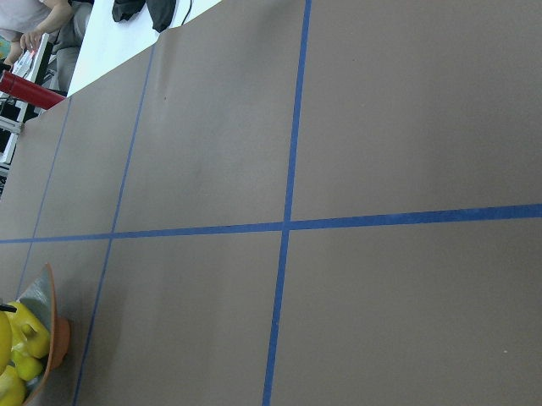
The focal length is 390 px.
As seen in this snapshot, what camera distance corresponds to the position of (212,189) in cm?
54.2

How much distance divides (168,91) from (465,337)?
1.991 feet

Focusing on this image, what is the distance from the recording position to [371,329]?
1.117ft

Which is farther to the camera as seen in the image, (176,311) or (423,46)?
(176,311)

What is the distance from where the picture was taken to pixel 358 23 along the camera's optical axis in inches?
17.54

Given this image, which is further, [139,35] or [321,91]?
[139,35]

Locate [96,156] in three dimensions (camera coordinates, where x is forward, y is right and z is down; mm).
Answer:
(838, -374, -98)

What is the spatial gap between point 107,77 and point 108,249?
45.1cm

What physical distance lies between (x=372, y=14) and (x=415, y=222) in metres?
0.25

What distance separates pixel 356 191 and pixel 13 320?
66.6 centimetres

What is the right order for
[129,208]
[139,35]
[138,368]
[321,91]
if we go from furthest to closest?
[139,35] → [129,208] → [138,368] → [321,91]

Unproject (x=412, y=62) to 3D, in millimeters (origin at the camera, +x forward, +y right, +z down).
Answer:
(386, 140, -138)

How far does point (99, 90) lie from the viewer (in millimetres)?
935

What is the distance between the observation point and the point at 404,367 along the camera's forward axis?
1.031 ft

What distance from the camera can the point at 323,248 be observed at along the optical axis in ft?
1.30

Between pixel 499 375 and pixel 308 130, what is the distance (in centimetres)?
29.6

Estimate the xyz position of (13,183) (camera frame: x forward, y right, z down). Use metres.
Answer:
(1.210, -0.802, -0.055)

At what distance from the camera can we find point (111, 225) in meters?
0.71

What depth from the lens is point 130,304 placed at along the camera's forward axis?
1.963 ft

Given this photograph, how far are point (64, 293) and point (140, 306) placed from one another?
0.28 m

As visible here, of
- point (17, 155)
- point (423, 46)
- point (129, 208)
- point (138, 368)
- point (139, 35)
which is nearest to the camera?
point (423, 46)

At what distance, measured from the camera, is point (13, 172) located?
1.24 meters
